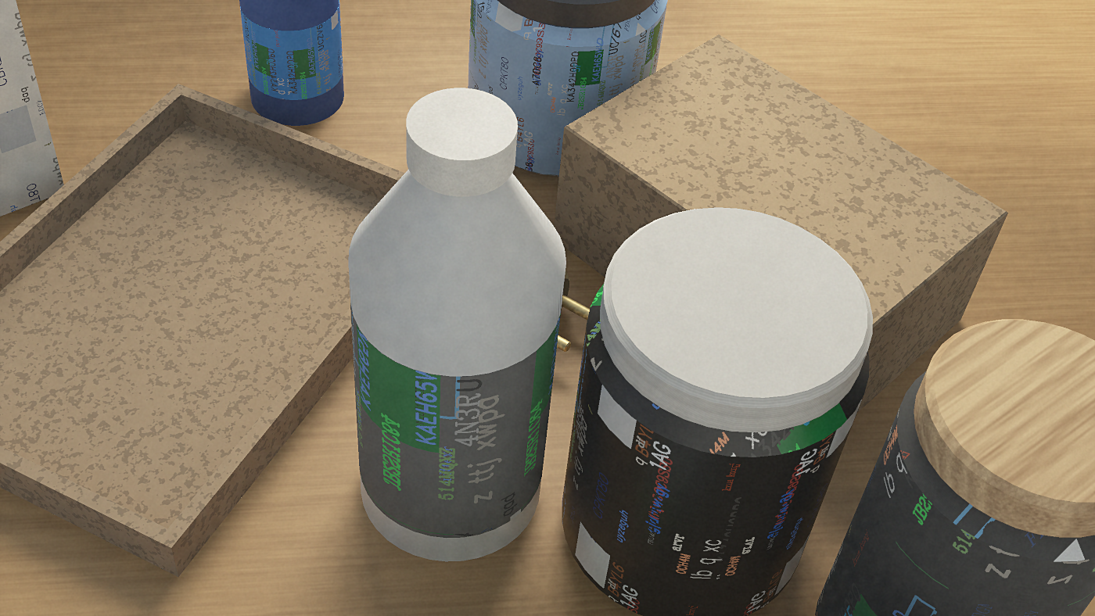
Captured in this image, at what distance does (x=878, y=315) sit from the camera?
0.475 metres

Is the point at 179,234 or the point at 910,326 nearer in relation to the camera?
the point at 910,326

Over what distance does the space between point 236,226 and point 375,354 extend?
0.188 metres

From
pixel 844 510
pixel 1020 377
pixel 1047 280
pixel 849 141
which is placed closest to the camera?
pixel 1020 377

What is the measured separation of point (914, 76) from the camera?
67.3 cm

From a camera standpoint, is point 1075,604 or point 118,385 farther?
point 118,385

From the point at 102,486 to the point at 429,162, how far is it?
0.650 feet

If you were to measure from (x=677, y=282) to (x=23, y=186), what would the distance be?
1.001 feet

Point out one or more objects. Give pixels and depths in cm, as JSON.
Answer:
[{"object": "tray", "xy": [176, 320], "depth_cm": 52.9}]

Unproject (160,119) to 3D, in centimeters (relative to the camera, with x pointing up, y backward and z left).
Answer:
(8.2, -59.0, 16.8)

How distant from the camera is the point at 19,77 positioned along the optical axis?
1.729 feet

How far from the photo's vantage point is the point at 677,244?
40.9 centimetres

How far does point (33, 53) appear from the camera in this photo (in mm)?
637

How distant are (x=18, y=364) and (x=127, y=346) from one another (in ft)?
0.130

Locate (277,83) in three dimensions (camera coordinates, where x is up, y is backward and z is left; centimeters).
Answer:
(9.9, -59.8, 11.9)

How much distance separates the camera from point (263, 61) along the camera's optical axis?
59.2 centimetres

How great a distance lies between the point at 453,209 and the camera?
0.371 m

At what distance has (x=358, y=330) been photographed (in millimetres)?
405
